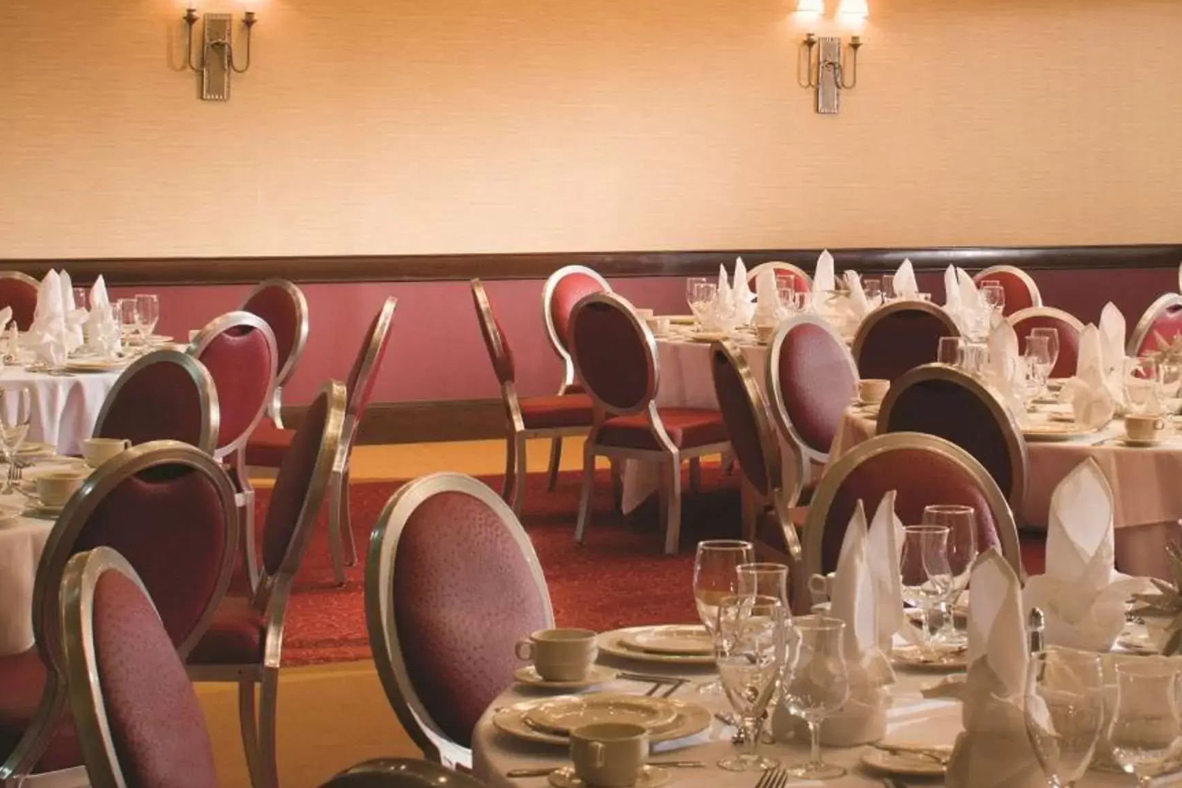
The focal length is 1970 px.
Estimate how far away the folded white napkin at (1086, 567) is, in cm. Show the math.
Opposite edges: (1091, 458), (1091, 651)
Real size ≈ 27.5 cm
Apparent size = 651 - 458 = 193 px
Depth = focal length × real size / apparent size = 1970 × 27.5 / 193 = 280.7 cm
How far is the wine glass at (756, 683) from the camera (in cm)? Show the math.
Opposite edges: (754, 597), (733, 770)
Real size ≈ 21.2 cm
Apparent size = √((754 - 733)² + (770 - 597)²) = 174 px
Depth = focal length × real size / apparent size = 1970 × 21.2 / 174 = 240.0 cm
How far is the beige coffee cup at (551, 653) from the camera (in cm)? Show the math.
Opposite edges: (517, 651), (596, 651)
Real size ≈ 11.2 cm
Apparent size = 596 - 517 = 79 px
Depth = focal length × real size / apparent size = 1970 × 11.2 / 79 = 279.3 cm
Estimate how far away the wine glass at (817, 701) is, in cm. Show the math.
Opposite edges: (815, 615), (815, 779)
Real size ≈ 19.3 cm
Apparent size = 779 - 615 = 164 px
Depth = focal length × real size / apparent size = 1970 × 19.3 / 164 = 231.8 cm
